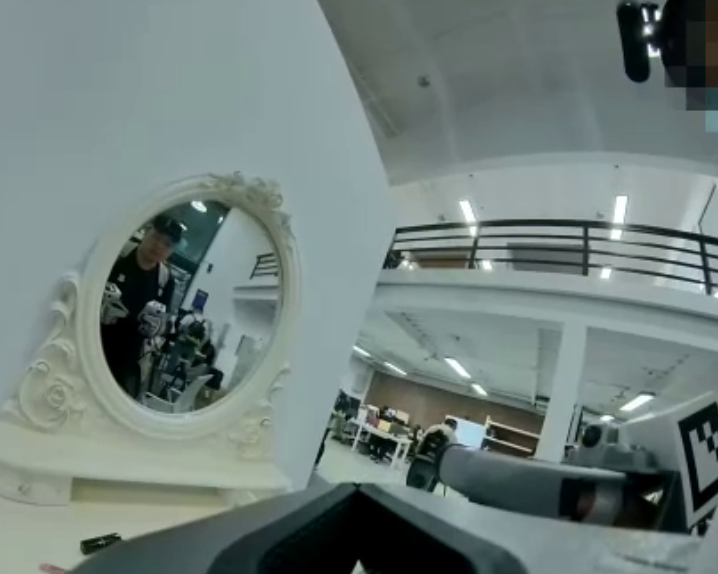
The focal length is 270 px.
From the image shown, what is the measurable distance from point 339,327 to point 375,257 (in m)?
0.36

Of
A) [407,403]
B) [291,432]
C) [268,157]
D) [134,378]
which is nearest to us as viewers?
[134,378]

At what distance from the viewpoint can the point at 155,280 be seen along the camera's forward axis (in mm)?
545

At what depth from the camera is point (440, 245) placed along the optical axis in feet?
11.24

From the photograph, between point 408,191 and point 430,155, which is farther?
point 408,191

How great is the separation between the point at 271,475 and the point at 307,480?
1.171ft

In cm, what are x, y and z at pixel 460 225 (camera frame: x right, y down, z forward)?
(128.0, -81.3, 340.5)

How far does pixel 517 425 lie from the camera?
13.520 feet

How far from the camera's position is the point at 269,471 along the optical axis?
0.65 m

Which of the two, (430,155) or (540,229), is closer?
(540,229)

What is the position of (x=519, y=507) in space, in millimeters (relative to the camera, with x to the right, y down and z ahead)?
(83, 104, 94)

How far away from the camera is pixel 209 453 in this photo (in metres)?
0.57

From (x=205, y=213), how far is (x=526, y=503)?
75.9cm

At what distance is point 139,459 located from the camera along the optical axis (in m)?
0.42

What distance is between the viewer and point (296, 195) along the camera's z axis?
818mm

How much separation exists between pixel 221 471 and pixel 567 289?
9.373ft

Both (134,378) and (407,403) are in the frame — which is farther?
(407,403)

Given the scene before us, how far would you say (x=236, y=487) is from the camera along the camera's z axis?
1.612 feet

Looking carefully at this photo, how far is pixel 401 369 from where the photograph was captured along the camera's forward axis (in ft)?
15.65

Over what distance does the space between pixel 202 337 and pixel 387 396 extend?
4747 millimetres

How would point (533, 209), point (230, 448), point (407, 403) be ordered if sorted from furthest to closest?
point (407, 403) > point (533, 209) > point (230, 448)

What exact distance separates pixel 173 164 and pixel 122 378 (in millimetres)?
500

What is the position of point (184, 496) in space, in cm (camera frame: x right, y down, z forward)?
(-44.1, 49.4, 46.1)
